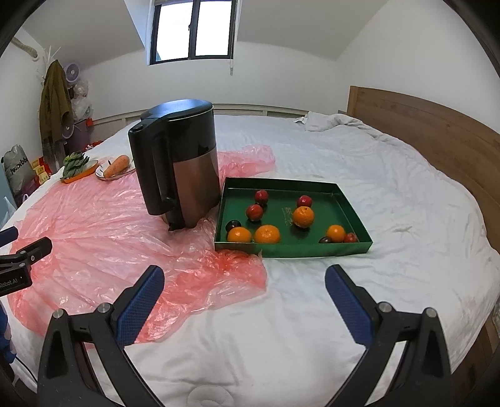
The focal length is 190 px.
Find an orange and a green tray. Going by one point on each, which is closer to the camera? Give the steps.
Orange: at (268, 234), depth ≈ 31.9 cm
Green tray: at (332, 208), depth ≈ 44.5 cm
Comparison: 31.9 < 44.5
Closer to the camera: orange
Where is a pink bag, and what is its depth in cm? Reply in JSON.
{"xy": [101, 229], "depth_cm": 31.4}
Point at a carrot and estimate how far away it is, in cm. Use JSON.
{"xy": [122, 161], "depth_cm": 56.3}
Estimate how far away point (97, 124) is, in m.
1.658
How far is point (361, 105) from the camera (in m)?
1.274
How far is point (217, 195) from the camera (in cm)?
39.8
